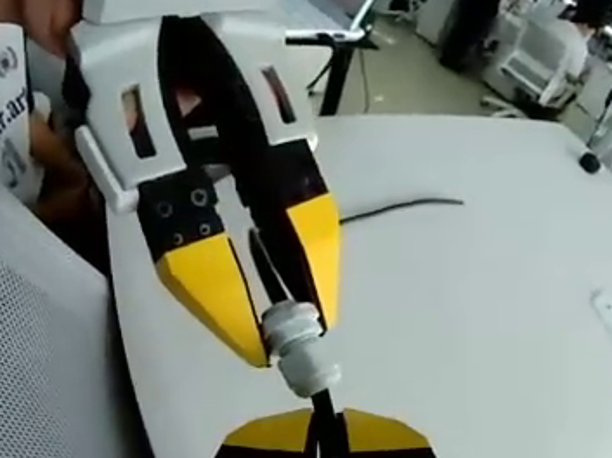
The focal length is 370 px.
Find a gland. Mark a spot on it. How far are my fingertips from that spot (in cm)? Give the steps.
Where the fingertips would meet: at (327, 401), depth ≈ 12.5 cm
Gland: at (299, 339), depth ≈ 11.6 cm
Ahead = object depth - fingertip depth = 11.6 - 12.5 = -0.9 cm
Right of the fingertips ≈ -1.0 cm
Down from the fingertips ≈ -2.7 cm
Straight-line distance = sqrt(ahead^2 + right^2 + down^2) = sqrt((-0.9)^2 + (-1.0)^2 + (-2.7)^2) = 3.0 cm
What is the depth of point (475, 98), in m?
2.802
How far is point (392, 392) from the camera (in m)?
0.295
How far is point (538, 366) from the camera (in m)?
0.338
